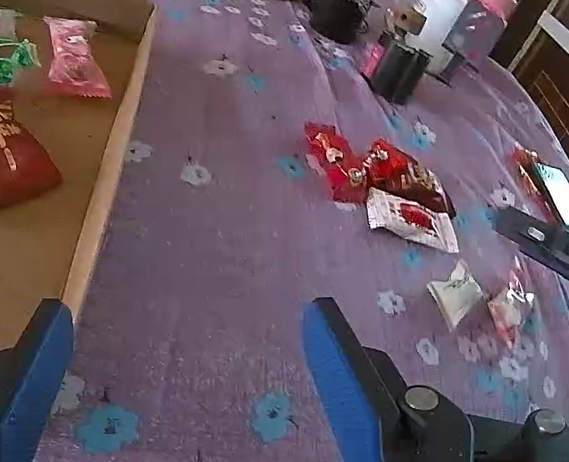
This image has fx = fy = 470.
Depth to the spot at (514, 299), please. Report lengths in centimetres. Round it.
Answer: I'd estimate 32cm.
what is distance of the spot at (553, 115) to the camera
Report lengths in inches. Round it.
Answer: 50in from the camera.
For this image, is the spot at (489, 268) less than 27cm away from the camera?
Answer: nope
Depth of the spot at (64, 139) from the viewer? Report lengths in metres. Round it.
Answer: It's roughly 0.24m from the lens.
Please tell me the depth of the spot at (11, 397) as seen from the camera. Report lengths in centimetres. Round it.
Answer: I'd say 7cm.
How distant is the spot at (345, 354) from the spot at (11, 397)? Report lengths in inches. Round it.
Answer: Roughly 3in in a straight line.
